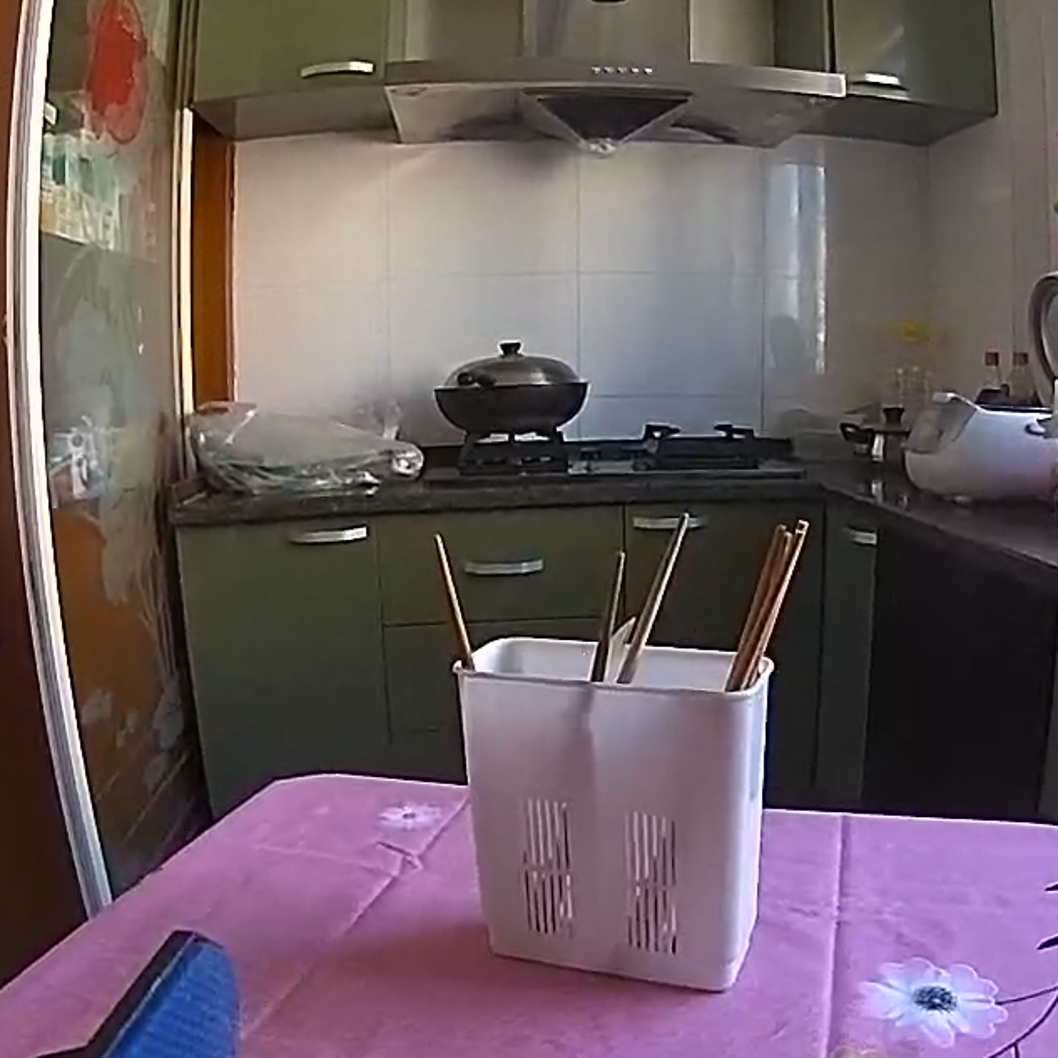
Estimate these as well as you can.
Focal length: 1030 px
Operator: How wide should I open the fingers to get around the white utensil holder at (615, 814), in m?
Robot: Best guess: 0.141m.
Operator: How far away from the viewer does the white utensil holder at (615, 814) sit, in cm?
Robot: Somewhere near 47.6cm.
